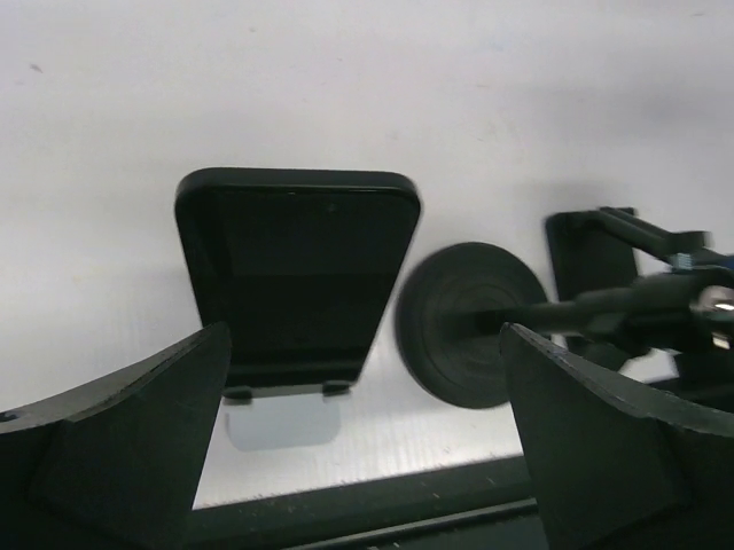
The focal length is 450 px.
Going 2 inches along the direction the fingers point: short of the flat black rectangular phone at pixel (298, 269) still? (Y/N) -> N
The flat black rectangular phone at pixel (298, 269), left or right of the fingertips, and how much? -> left 0.9 inches
